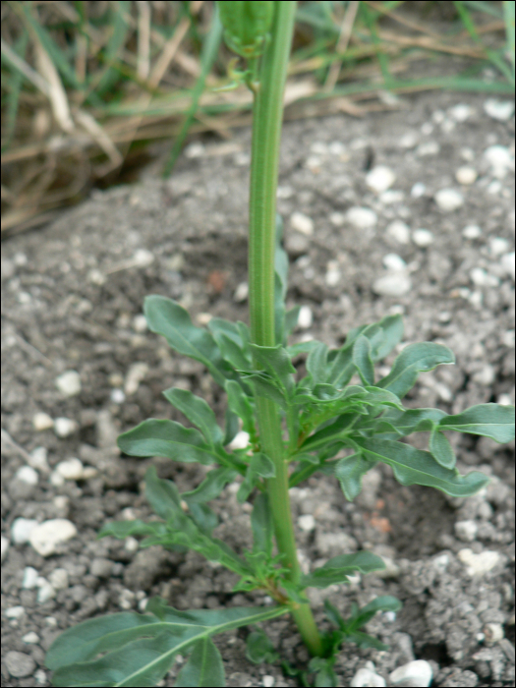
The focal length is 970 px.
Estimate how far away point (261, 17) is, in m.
0.228
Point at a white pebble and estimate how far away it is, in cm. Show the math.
Location: (51, 535)
Edges: (32, 545), (73, 524)
Size in pixels = √((73 − 32)² + (545 − 524)²) = 46 px
Real size ≈ 1.7 cm
Depth = focal length × real size / size in pixels = 970 × 1.7 / 46 = 35.8 cm
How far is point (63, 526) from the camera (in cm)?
35.2
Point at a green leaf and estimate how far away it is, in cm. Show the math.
Location: (421, 467)
Edges: (354, 439), (481, 488)
Size in pixels = √((481 − 354)² + (488 − 439)²) = 136 px
Real size ≈ 3.8 cm
Depth = focal length × real size / size in pixels = 970 × 3.8 / 136 = 27.1 cm
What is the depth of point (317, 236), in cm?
41.9
